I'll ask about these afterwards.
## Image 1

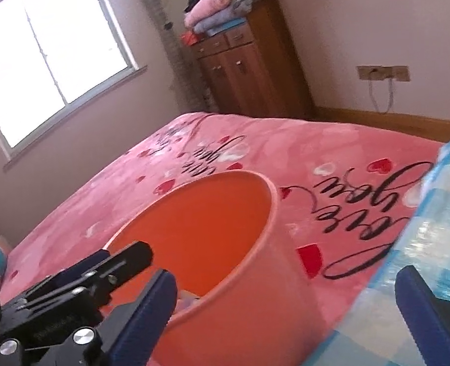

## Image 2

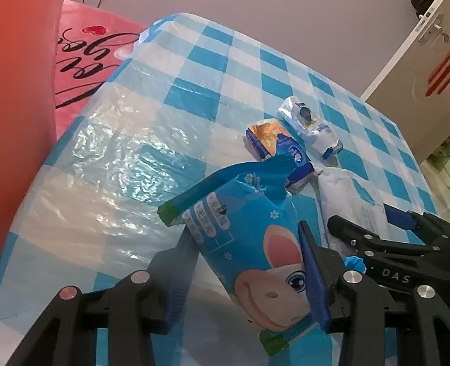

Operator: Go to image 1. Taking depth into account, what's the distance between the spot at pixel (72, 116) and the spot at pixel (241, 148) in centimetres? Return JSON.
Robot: {"result_cm": 204}
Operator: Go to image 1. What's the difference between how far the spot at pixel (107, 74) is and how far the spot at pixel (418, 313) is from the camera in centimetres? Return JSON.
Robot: {"result_cm": 245}
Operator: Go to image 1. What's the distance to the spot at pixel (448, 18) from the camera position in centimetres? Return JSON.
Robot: {"result_cm": 93}
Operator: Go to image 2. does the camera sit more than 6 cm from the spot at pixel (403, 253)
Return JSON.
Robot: {"result": true}
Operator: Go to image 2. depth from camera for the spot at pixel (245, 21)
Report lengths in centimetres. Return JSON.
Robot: {"result_cm": 123}
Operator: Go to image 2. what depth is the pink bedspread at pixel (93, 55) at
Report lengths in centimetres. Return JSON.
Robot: {"result_cm": 40}
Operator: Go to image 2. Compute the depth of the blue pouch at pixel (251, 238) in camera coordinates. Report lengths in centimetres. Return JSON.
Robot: {"result_cm": 10}
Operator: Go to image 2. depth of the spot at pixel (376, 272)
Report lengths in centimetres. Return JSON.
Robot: {"result_cm": 14}
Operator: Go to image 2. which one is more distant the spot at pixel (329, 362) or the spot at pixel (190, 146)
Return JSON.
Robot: {"result": "spot at pixel (190, 146)"}
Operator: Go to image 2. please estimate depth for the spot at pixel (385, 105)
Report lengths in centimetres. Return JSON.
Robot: {"result_cm": 110}
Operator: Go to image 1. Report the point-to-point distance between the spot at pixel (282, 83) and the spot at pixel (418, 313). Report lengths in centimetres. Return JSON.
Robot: {"result_cm": 201}
